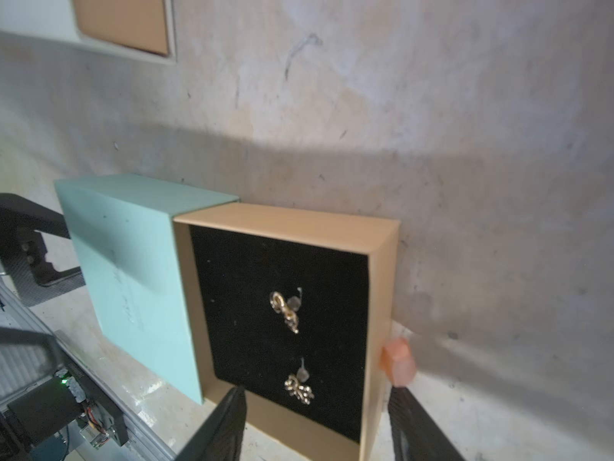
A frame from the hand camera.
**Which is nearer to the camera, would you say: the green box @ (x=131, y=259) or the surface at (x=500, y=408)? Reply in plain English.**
For the green box @ (x=131, y=259) versus the surface at (x=500, y=408), closer to the camera is the surface at (x=500, y=408).

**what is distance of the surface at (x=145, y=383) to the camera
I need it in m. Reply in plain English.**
The distance between the lens and the surface at (x=145, y=383) is 0.27 m.

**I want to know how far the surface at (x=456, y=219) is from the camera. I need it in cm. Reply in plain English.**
The distance from the camera to the surface at (x=456, y=219) is 8 cm.

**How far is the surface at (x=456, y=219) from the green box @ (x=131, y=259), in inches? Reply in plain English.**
Going straight from the surface at (x=456, y=219) to the green box @ (x=131, y=259) covers 5 in.

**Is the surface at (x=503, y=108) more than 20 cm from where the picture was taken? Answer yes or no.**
No

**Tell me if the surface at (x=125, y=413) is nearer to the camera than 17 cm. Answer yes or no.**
No

